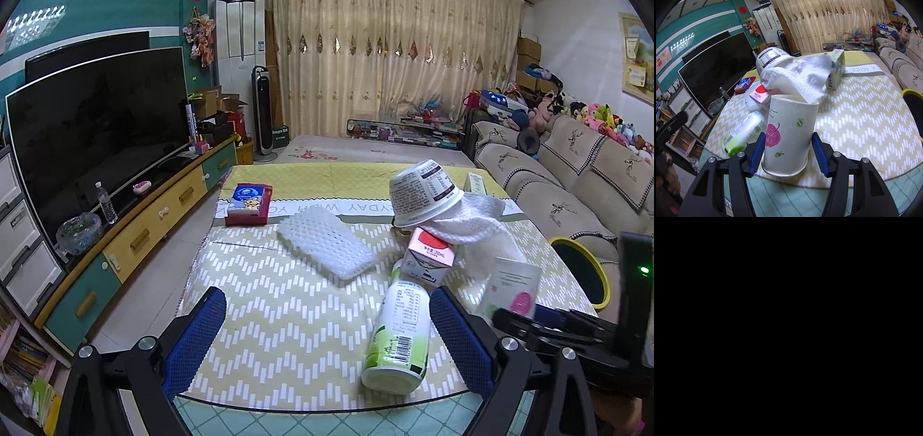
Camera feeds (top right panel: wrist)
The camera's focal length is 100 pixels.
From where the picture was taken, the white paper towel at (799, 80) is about 0.16 m away.
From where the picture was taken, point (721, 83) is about 1.36 m away.
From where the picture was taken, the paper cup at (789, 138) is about 0.09 m away.
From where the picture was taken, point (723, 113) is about 0.34 m away.
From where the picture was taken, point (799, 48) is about 2.53 m away.
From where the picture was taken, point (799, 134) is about 0.10 m away.
